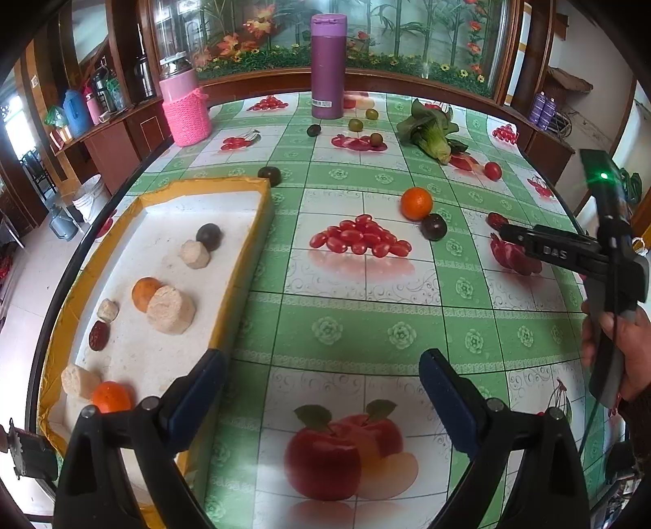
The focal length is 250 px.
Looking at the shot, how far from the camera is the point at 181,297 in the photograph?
0.546ft

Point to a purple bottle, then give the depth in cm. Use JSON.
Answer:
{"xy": [328, 65], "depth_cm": 31.3}

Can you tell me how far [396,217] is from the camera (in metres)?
0.251

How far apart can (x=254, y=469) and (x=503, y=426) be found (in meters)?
0.149

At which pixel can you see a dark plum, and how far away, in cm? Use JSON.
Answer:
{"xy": [433, 226], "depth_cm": 22.1}

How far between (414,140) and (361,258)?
0.270 metres

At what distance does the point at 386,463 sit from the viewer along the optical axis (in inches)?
5.13

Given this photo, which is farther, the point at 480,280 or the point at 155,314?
the point at 480,280

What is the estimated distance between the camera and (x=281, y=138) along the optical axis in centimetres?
35.6

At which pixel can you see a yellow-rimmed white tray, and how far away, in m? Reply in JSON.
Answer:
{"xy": [261, 228], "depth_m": 0.205}

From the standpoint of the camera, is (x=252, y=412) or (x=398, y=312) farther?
(x=398, y=312)

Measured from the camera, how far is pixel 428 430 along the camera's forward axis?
14.1 cm

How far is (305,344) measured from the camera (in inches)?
7.03

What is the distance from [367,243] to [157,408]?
0.688 feet

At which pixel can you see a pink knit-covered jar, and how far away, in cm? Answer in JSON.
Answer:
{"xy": [186, 106], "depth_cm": 29.9}

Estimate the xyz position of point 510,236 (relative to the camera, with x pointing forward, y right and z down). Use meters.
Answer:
(0.194, 0.187, -0.044)

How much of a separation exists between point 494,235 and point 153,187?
47.6cm

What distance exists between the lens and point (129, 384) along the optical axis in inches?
5.90

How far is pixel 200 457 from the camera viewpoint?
11.2cm

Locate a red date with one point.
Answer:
[497, 220]

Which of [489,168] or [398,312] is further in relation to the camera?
[489,168]

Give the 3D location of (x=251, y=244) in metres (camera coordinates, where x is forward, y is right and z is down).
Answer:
(0.181, -0.053, -0.027)
